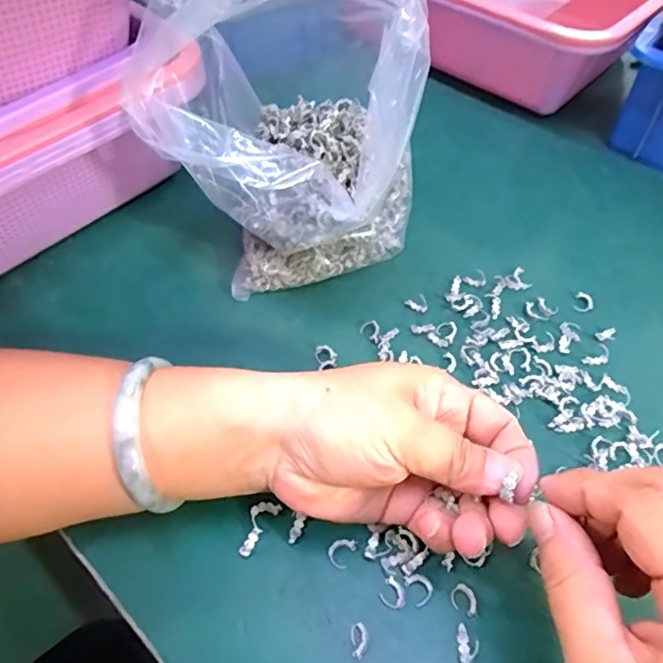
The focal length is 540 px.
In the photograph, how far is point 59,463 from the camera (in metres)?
0.222

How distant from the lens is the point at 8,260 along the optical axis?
0.348 meters

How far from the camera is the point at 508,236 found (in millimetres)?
386

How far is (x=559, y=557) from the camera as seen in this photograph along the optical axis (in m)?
0.186

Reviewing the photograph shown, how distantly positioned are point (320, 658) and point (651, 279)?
306mm

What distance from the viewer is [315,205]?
12.64 inches

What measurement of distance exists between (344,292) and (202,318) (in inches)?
3.64

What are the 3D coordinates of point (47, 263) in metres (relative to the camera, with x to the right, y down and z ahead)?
(-0.191, -0.046, 0.364)

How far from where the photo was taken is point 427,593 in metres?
0.244

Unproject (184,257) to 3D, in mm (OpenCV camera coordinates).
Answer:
(-102, -52, 373)

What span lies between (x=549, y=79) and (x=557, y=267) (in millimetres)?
168

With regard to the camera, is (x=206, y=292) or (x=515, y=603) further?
(x=206, y=292)

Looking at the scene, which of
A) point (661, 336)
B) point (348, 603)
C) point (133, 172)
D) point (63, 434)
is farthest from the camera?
point (133, 172)

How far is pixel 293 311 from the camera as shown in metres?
0.342

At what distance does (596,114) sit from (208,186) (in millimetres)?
369

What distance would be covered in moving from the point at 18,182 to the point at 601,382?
1.124ft

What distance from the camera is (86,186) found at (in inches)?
13.69

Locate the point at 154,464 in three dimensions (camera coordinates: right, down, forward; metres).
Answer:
(-0.073, 0.055, 0.225)

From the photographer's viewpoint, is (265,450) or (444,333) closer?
(265,450)

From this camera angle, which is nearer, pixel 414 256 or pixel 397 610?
pixel 397 610

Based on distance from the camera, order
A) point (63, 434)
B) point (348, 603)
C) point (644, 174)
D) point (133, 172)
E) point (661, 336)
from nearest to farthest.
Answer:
point (63, 434) < point (348, 603) < point (661, 336) < point (133, 172) < point (644, 174)

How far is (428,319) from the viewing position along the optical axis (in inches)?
13.26

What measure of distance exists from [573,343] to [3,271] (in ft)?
1.194
